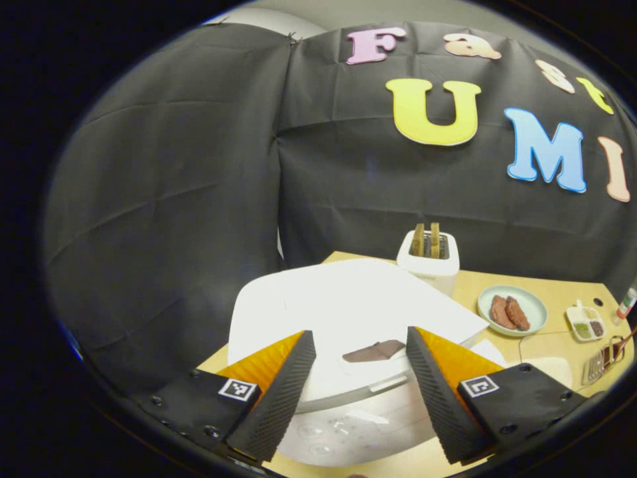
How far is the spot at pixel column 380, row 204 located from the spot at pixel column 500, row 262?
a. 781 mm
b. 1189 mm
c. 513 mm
c
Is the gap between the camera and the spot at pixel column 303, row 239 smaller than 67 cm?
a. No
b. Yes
a
